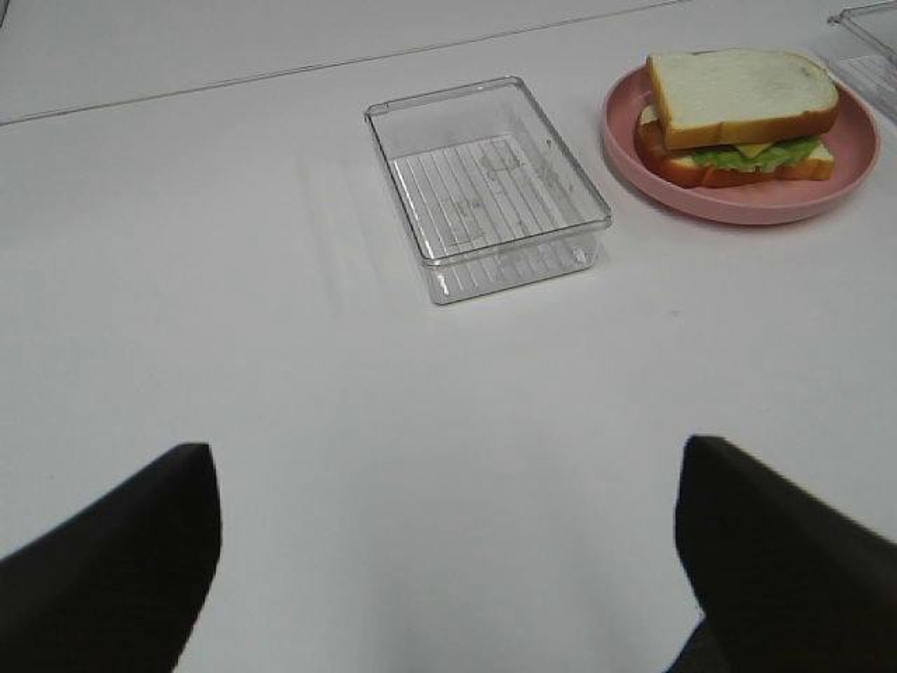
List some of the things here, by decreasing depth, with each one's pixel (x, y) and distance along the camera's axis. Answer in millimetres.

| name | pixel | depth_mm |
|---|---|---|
| pink plate | [854, 140] | 550 |
| sandwich | [729, 117] | 509 |

